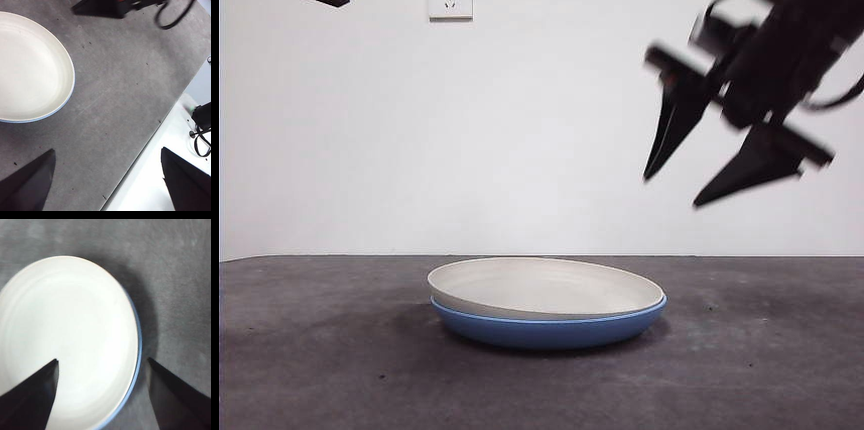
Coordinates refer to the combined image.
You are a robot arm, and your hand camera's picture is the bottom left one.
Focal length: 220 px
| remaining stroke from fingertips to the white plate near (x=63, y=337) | 139 millimetres. |
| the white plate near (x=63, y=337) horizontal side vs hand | Left. |
